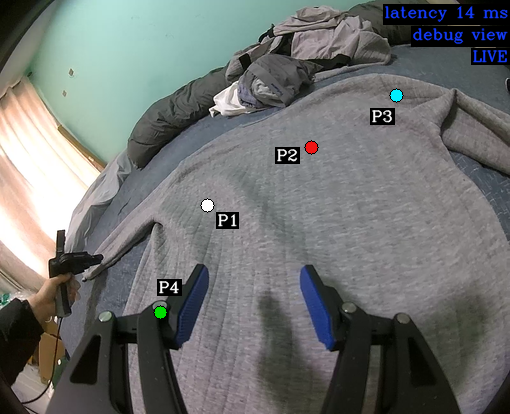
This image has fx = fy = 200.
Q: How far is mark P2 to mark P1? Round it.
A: Around 7 inches
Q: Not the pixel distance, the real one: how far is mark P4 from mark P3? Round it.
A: Around 13 inches
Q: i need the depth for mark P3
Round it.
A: Around 7 inches
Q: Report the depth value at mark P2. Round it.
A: Around 10 inches
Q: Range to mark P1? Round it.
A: Around 11 inches
